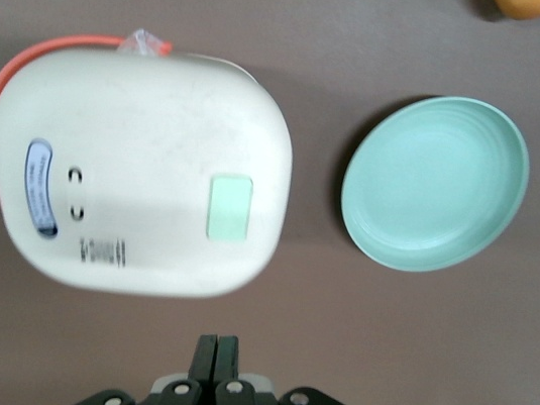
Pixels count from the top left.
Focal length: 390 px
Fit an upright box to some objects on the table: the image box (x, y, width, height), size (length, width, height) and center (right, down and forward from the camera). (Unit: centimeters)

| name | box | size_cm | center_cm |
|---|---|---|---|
| turquoise plate | [341, 97, 188, 175] | [19.4, 19.1, 2.3] | [17.7, -1.6, 44.1] |

